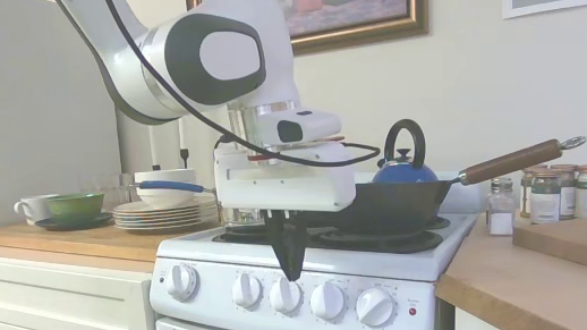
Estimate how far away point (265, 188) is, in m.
0.55
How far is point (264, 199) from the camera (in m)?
0.55
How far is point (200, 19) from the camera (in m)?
0.42
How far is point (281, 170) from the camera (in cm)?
52.6
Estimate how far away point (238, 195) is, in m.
0.58
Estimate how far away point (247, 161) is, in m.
0.55
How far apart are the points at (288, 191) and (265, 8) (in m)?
0.20
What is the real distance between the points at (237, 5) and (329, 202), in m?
0.23
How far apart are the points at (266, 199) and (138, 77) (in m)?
0.20
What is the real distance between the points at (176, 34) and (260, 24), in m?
0.10
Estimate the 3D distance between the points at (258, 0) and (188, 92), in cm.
13.5
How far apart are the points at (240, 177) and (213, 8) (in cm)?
20.2
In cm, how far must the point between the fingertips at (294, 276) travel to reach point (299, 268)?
1.5
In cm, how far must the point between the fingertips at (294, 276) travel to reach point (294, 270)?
1.9
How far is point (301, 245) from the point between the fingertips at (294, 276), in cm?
4.4
